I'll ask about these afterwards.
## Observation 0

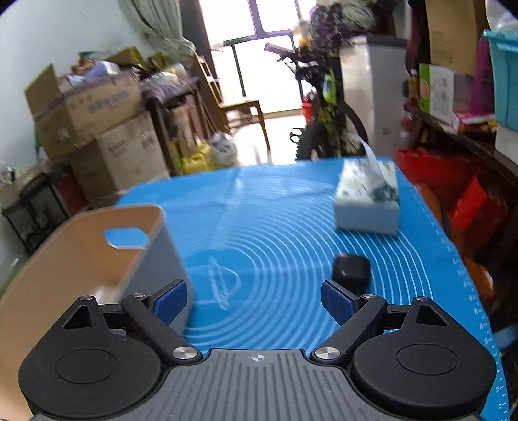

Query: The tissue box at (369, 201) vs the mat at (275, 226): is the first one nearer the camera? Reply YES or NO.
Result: YES
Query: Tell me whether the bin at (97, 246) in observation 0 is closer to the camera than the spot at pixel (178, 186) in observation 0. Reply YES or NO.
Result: YES
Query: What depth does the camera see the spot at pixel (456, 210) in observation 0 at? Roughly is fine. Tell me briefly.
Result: Roughly 63 cm.
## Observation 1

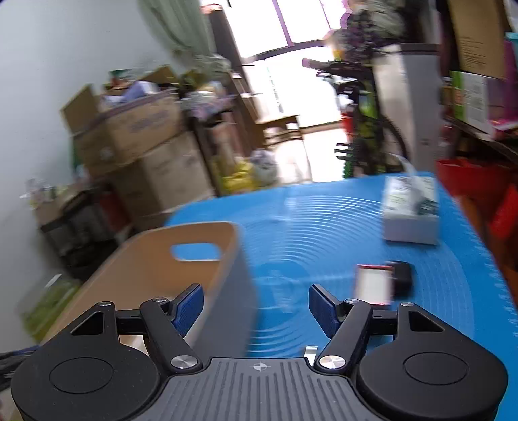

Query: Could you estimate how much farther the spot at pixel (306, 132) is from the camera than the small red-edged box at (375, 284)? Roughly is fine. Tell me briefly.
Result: Something like 270 cm.
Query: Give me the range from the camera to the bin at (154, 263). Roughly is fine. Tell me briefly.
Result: Roughly 36 cm.
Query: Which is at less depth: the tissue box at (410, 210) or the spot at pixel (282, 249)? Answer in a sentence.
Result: The tissue box at (410, 210) is closer to the camera.
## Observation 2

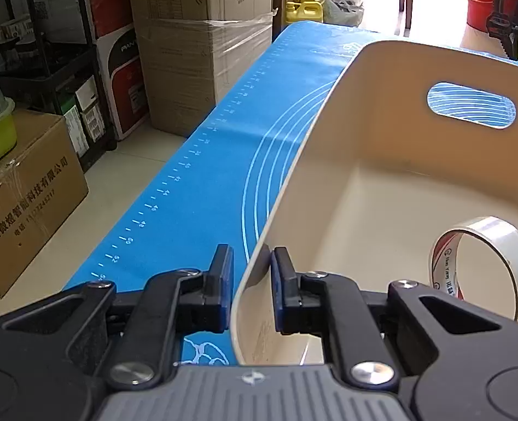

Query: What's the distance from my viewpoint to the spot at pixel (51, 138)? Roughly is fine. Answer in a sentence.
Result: That's 82 cm.
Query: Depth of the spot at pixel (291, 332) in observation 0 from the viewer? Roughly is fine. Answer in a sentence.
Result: I'd say 22 cm.
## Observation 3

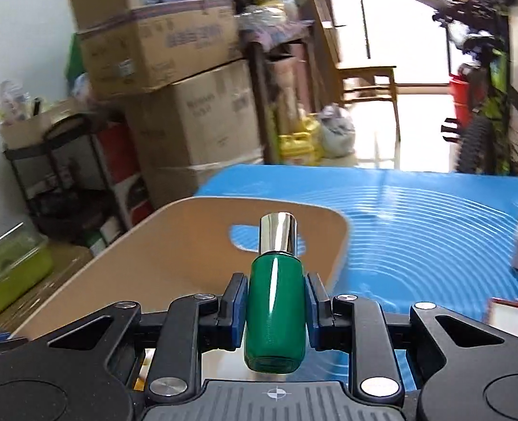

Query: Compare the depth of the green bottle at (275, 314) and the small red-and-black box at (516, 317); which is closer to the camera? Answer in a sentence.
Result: The green bottle is nearer the lens.
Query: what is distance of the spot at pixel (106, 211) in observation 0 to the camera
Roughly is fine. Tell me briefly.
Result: Around 25 cm.
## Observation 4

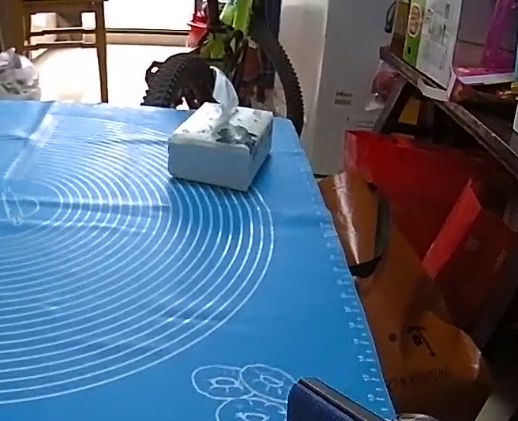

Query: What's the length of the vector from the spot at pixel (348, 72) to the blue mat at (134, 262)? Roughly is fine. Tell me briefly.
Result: About 132 cm, straight-line.
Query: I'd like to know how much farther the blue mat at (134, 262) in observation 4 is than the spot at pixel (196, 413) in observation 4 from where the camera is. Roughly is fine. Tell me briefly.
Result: Around 14 cm, I think.
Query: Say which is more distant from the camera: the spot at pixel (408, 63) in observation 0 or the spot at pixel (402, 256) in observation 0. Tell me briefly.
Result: The spot at pixel (408, 63) in observation 0, I'd say.
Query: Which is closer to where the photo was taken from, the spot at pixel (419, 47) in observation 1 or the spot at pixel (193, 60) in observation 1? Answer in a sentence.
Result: I'd say the spot at pixel (419, 47) in observation 1.
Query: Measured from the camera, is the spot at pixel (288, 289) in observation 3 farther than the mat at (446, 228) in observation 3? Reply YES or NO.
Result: NO
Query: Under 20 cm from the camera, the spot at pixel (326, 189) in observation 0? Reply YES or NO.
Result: NO
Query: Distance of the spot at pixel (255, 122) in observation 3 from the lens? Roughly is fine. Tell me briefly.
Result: 130 cm.
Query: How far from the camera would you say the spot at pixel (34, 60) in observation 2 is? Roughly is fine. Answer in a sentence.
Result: The spot at pixel (34, 60) in observation 2 sits about 85 cm away.
